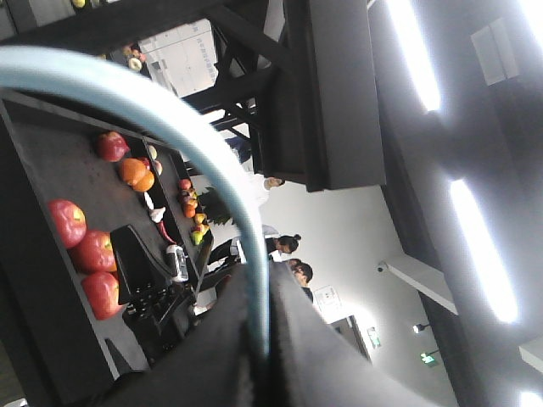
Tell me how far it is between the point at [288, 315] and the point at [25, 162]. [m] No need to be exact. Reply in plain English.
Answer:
Estimated: 0.79 m.
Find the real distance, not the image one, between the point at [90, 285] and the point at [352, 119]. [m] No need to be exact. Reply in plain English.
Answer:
Looks like 0.62 m.
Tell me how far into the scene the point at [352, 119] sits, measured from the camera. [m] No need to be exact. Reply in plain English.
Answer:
Looks like 0.77 m.
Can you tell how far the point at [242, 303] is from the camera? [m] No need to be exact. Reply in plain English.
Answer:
Roughly 0.09 m from the viewpoint.
